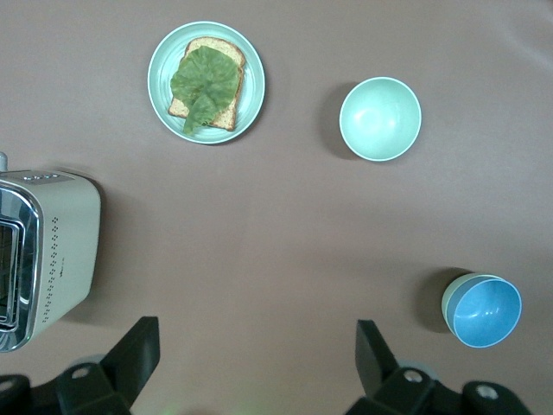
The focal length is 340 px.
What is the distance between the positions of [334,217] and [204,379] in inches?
16.72

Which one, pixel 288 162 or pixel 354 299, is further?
pixel 354 299

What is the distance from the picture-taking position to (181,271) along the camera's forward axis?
2.120ft

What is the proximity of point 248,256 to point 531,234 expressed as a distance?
54.4cm

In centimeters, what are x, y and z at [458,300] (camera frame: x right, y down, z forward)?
(31.3, 15.6, 58.1)

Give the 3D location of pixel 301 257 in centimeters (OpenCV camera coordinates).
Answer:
(4.3, 8.8, 64.1)

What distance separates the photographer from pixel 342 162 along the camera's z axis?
61.3 cm

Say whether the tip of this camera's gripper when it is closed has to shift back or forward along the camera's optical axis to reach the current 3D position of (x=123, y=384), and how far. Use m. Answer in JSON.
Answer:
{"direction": "back", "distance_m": 0.046}

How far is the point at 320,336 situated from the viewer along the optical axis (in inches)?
26.30

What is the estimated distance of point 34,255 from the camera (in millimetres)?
461

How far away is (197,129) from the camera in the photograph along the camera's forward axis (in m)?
0.586

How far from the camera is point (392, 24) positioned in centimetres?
57.4

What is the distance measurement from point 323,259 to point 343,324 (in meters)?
0.141

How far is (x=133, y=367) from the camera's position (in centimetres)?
12.5

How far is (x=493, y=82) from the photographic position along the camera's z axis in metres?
0.590

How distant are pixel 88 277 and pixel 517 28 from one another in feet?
2.891

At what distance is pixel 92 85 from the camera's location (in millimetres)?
588

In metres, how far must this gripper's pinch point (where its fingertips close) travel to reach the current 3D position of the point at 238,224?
0.473

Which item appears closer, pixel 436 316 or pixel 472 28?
pixel 472 28

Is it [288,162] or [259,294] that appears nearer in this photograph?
[288,162]

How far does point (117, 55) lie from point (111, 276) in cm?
40.5

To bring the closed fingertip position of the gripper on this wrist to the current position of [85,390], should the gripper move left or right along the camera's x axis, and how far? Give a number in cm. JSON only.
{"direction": "left", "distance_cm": 4.5}

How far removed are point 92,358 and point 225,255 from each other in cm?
35.2

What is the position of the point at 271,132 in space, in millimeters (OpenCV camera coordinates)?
(-13, -141, 604)

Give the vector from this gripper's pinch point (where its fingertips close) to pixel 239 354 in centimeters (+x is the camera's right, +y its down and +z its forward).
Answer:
(-6.9, 22.8, 51.0)
